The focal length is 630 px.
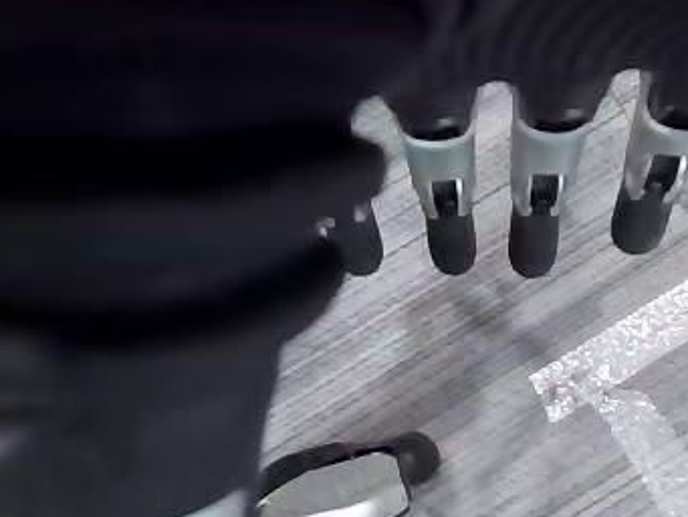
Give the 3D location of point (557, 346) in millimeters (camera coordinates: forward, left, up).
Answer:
(620, -216, -86)

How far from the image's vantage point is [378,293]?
2.158 ft

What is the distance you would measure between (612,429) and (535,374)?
9.5cm

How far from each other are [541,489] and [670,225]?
299 mm

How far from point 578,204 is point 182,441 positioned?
57.6 cm

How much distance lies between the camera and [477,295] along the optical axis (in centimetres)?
64.3

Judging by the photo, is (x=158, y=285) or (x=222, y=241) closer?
(x=222, y=241)

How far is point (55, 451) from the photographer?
0.471 ft

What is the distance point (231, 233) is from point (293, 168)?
1.2 cm

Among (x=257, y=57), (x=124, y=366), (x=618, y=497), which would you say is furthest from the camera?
(x=618, y=497)

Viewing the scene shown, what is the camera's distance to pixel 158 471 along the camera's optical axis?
0.501 ft

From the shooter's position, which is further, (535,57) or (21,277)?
(21,277)

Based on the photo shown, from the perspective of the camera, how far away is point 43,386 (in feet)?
0.417

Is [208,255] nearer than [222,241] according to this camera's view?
No

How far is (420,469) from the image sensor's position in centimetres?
60.6

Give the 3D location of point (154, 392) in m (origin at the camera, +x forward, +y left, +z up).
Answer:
(0.134, 0.039, -0.028)

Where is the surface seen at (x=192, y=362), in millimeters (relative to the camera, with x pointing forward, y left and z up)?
(130, 30, -21)

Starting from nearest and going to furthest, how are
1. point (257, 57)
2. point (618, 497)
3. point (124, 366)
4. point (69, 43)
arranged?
point (257, 57), point (69, 43), point (124, 366), point (618, 497)

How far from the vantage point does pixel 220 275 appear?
11.3cm

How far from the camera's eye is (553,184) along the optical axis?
0.648 ft

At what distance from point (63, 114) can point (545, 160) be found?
126mm

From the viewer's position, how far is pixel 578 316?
2.045 feet
